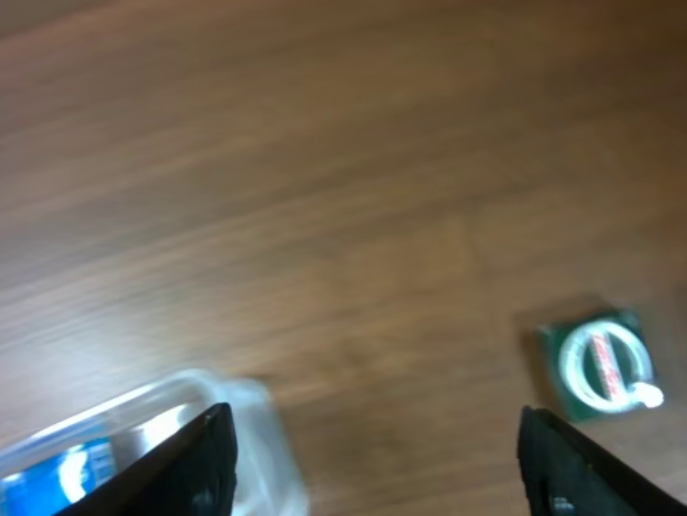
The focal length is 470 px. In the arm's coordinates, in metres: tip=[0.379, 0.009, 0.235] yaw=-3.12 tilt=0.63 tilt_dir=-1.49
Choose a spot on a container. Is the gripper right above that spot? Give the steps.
Container: at (133, 420)
Where the gripper would land: (405, 372)
Gap right in the picture ≈ -0.202 m
Gap up in the picture ≈ -0.038 m
Picture right, in the arm's axes = (cos(yaw), sin(yaw)) = (cos(-3.12), sin(-3.12)) = (-1.000, -0.022)
Picture up, in the arm's axes = (-sin(yaw), cos(yaw)) = (0.022, -1.000)
Move = gap right × picture right + gap up × picture up = -0.202 × (-1.000, -0.022) + (-0.038) × (0.022, -1.000) = (0.201, 0.042) m
Goal = tip + move = (0.379, 0.009) + (0.201, 0.042) = (0.580, 0.051) m
Length of the move = √(0.201² + 0.042²) = 0.205 m
Lined up (within 0.02 m)? 0.205 ≥ 0.02, so no
